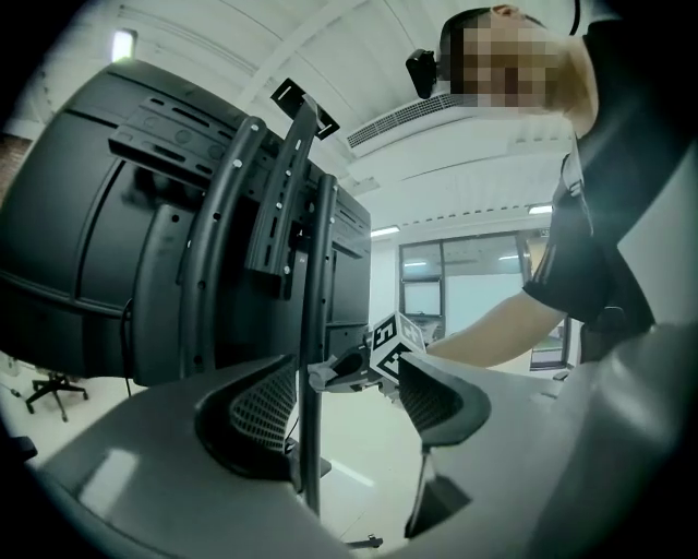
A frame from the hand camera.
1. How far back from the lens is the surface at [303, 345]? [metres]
~0.31m
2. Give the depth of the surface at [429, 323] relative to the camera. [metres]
~3.33m
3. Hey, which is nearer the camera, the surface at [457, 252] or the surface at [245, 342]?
the surface at [245, 342]
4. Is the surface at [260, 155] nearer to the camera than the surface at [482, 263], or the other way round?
the surface at [260, 155]
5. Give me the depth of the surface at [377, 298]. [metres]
~3.83m
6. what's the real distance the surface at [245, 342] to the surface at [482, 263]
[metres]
~4.08m
